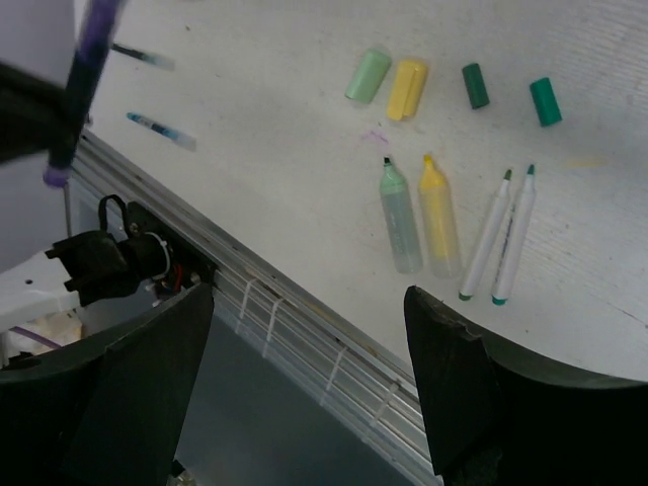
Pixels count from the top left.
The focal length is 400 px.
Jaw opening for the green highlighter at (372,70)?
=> I'd estimate 0.9 in.
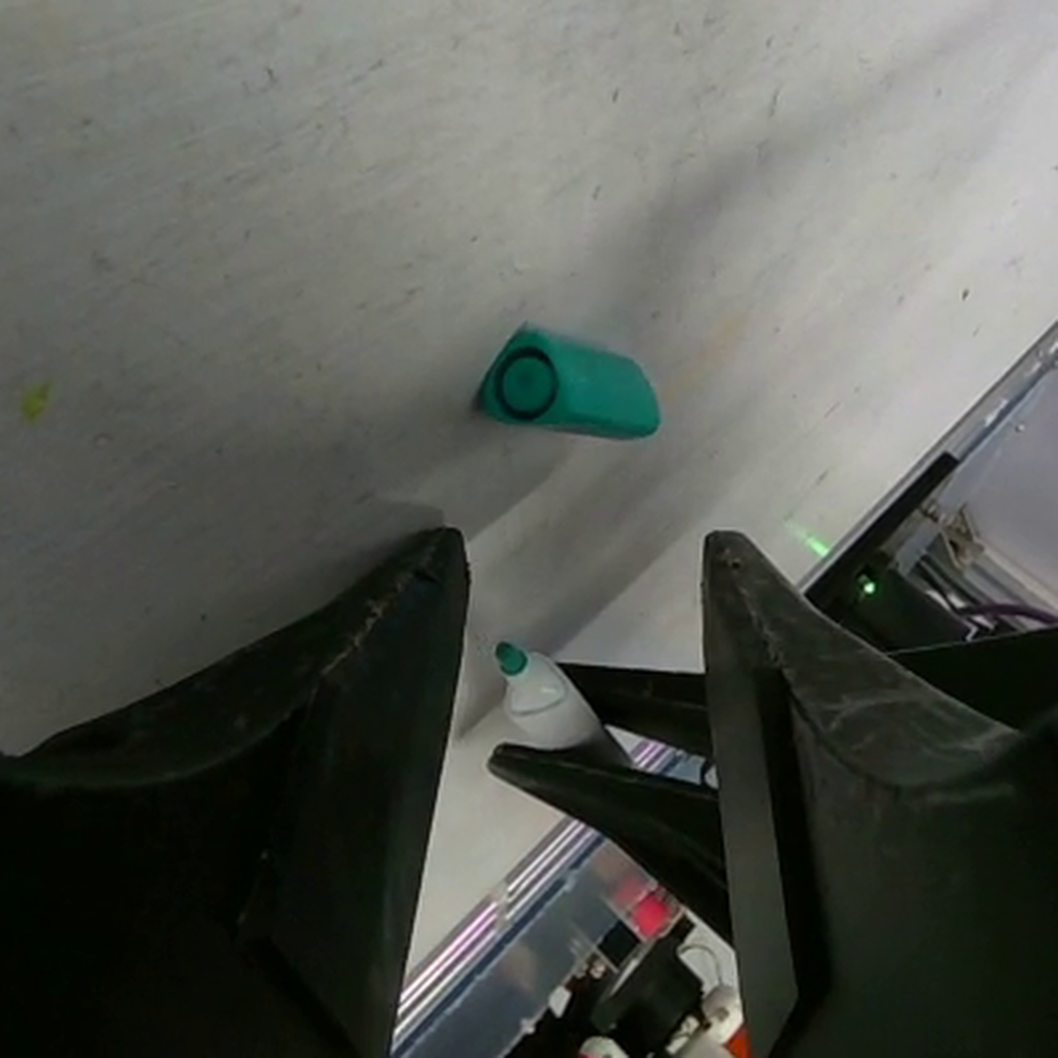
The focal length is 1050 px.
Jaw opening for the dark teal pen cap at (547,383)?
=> I'd estimate 0.5 in.
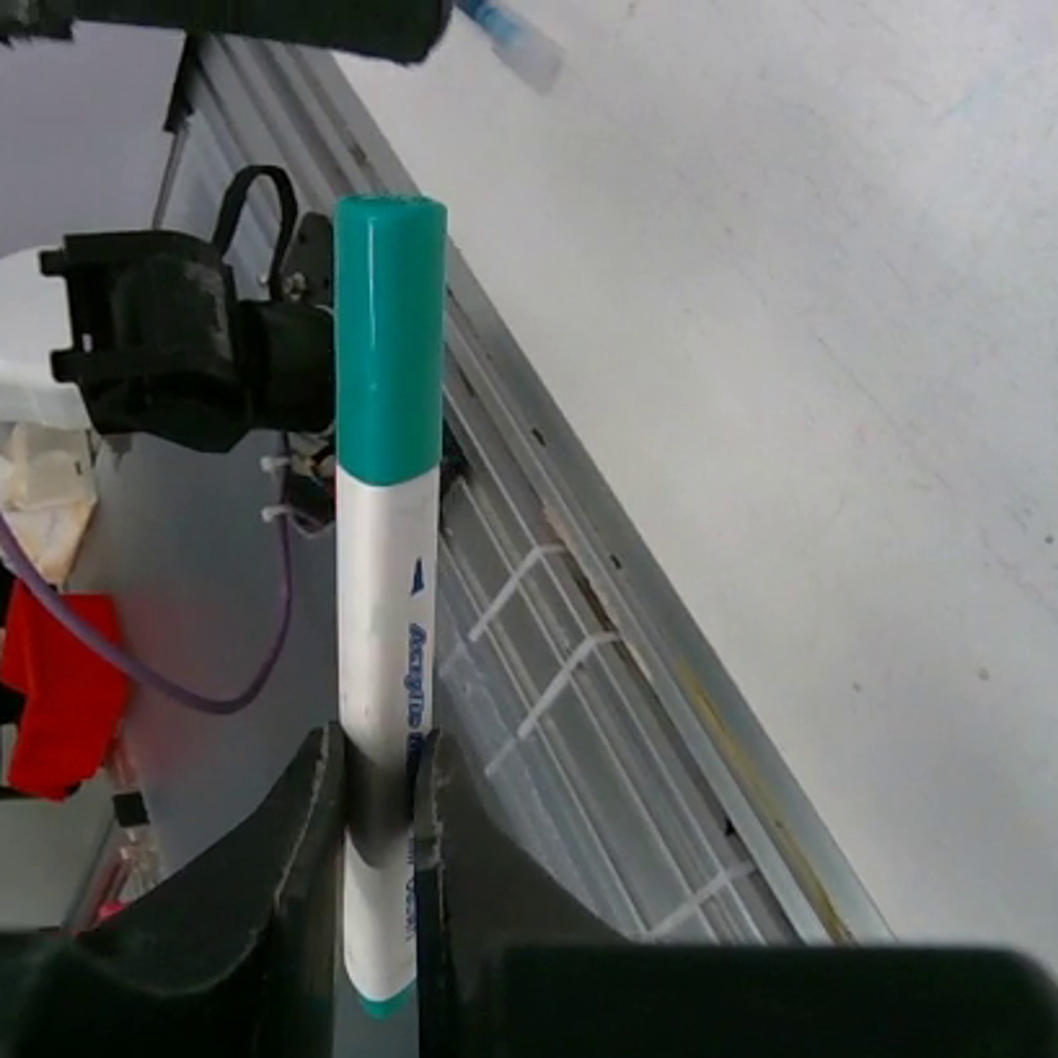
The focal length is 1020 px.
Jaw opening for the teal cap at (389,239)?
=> I'd estimate 0.5 in.
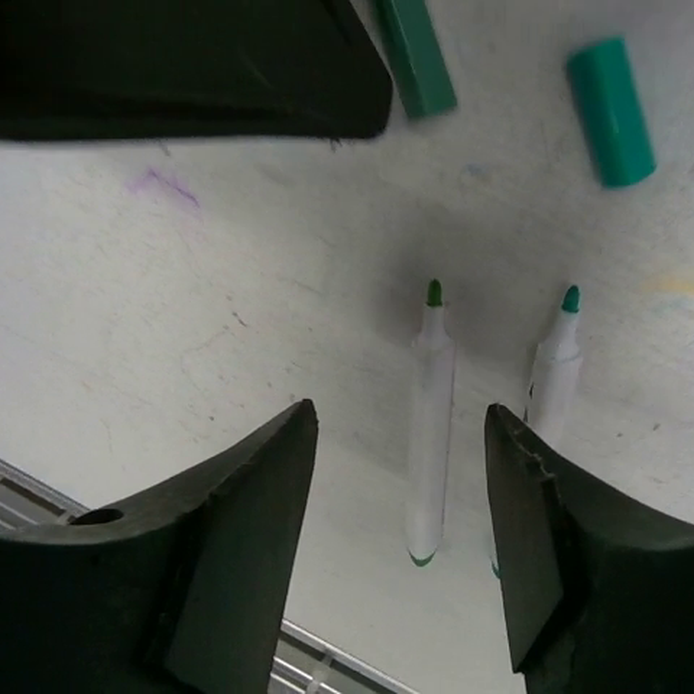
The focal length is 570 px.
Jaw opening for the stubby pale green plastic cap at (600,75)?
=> I'd estimate 0.5 in.
